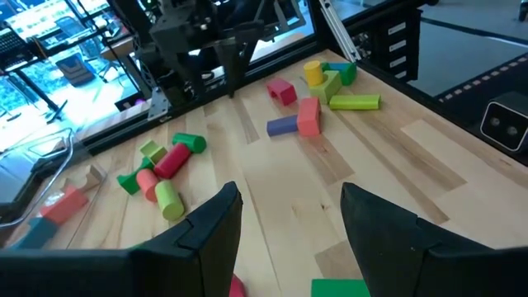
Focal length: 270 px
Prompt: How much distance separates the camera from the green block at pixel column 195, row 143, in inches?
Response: The camera is separated from the green block at pixel column 195, row 143 by 18.1 inches.

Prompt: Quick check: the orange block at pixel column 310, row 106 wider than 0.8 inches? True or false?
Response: true

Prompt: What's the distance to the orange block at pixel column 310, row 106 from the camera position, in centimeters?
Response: The orange block at pixel column 310, row 106 has a depth from the camera of 41.4 centimeters.

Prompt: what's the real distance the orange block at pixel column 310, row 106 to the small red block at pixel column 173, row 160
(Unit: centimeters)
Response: The actual distance between the orange block at pixel column 310, row 106 and the small red block at pixel column 173, row 160 is close to 24.3 centimeters.

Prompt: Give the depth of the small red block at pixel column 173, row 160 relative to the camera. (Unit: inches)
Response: In this image, the depth of the small red block at pixel column 173, row 160 is roughly 17.7 inches.

